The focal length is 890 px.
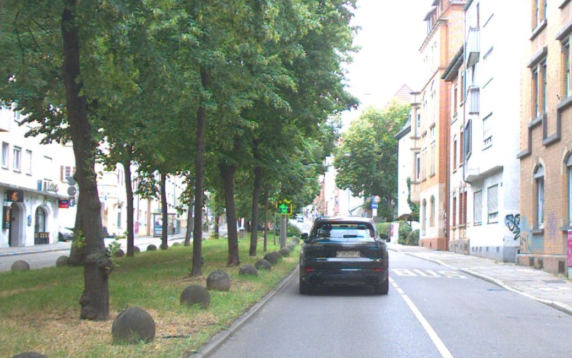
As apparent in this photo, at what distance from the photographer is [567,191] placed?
2653cm

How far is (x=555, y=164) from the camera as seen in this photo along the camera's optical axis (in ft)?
91.0

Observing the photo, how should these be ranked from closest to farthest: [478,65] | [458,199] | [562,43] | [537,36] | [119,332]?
1. [119,332]
2. [562,43]
3. [537,36]
4. [478,65]
5. [458,199]

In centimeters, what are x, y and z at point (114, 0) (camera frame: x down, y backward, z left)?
(-208, -1127, 208)

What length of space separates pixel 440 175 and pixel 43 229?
2605 centimetres

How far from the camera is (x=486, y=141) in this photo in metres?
39.6

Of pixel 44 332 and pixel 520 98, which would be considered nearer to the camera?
pixel 44 332

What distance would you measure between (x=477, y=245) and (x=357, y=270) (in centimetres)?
2535

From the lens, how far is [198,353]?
9899 millimetres

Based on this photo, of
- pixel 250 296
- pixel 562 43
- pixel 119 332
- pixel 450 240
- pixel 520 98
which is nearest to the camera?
pixel 119 332

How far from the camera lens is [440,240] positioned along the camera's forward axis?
55.8 metres

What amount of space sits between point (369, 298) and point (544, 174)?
13.1 metres

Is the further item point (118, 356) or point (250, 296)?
point (250, 296)

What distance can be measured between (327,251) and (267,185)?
80.2ft

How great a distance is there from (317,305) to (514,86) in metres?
22.2

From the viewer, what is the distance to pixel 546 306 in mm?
17585

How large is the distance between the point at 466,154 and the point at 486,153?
5266 mm

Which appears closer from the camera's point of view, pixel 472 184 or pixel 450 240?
pixel 472 184

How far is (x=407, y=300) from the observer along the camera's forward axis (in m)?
17.8

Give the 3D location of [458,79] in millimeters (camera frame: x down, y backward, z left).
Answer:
(-5568, -51337, -10057)

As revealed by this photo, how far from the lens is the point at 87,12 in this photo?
11966 mm

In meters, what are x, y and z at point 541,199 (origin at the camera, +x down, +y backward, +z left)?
(0.68, -30.65, -9.01)

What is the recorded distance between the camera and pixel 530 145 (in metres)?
31.1
